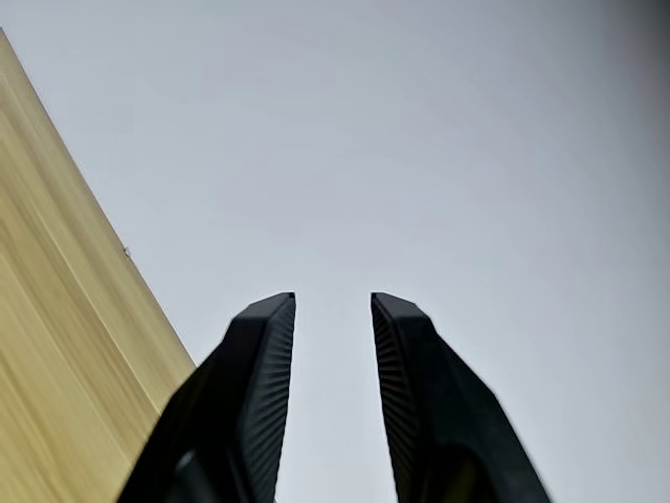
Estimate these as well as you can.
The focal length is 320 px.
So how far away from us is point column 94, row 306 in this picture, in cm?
52.5 centimetres
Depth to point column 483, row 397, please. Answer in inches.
2.4 inches
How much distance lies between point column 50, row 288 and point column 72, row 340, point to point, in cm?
8.3 centimetres
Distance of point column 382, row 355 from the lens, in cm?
7.7 centimetres
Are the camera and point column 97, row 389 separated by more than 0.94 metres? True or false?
False
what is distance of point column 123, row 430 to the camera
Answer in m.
0.432 metres
